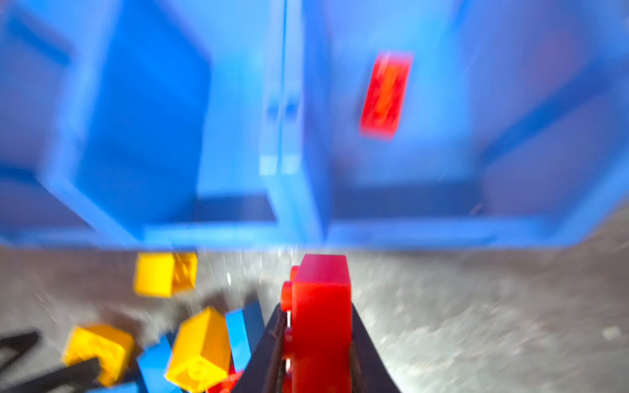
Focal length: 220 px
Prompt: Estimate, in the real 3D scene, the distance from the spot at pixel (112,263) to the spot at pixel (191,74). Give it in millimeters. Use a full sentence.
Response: The distance of the spot at pixel (112,263) from the spot at pixel (191,74) is about 224 mm.

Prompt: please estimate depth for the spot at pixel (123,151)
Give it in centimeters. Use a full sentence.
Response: Relative to the camera, the spot at pixel (123,151) sits at a depth of 17.5 cm.

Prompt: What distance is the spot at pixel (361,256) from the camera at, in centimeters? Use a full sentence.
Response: The spot at pixel (361,256) is at a depth of 19.6 cm.

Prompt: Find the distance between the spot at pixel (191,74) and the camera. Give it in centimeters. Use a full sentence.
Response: From where the picture was taken, the spot at pixel (191,74) is about 24.9 cm away.

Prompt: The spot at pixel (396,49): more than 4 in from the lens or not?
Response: Yep

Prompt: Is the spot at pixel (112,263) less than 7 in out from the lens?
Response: Nope

